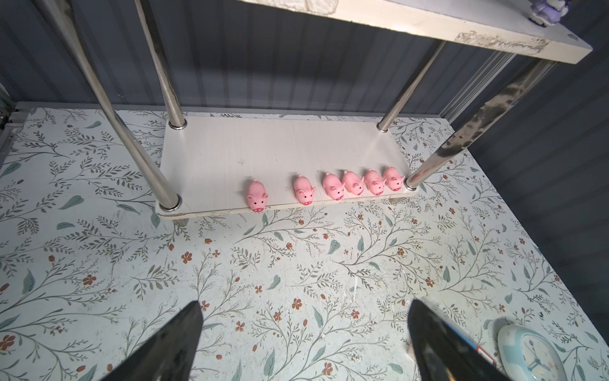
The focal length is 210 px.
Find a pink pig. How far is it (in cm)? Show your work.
Pixel: (257, 192)
Endpoints: (252, 210), (260, 183)
Span in the image = sqrt((260 - 252)^2 + (210 - 183)^2) = 28 px
Physical span ≈ 4.4 cm
Depth = focal length * physical span / span in the image = 210 * 4.4 / 28 = 33.0 cm
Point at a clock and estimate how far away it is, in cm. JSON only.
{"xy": [529, 356], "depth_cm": 37.3}
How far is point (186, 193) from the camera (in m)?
0.341
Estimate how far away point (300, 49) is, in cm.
49.3
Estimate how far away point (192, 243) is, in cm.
36.8
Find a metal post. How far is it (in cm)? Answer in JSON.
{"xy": [163, 193], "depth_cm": 29.0}
